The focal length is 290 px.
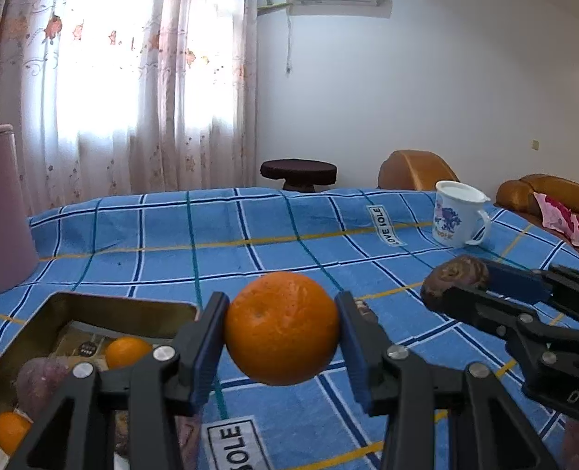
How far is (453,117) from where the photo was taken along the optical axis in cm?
211.3

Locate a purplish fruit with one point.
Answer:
(39, 383)

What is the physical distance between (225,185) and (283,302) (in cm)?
214.9

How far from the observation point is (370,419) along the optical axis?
6.36 inches

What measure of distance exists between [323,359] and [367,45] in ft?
8.876

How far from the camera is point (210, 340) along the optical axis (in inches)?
3.42

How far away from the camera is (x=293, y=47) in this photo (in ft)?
7.238

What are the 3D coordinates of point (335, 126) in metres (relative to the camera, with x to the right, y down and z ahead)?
(0.420, -0.975, 2.412)

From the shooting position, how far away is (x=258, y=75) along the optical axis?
7.739 feet

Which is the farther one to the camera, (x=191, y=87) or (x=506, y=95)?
(x=506, y=95)

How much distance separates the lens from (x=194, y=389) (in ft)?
0.222

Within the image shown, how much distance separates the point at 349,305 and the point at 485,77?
2.945 m

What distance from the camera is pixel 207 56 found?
1590 millimetres

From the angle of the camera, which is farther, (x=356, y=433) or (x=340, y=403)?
(x=340, y=403)

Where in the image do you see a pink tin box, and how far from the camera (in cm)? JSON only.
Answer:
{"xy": [123, 310], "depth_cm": 20.2}

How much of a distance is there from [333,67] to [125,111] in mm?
1870

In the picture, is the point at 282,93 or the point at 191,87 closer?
the point at 191,87

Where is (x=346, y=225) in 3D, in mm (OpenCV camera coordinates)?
(93, -16, 456)

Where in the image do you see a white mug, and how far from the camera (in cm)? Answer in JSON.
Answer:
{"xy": [459, 214], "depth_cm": 41.0}

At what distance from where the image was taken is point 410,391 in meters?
0.061

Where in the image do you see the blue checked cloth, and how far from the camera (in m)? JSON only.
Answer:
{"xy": [289, 244], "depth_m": 0.415}
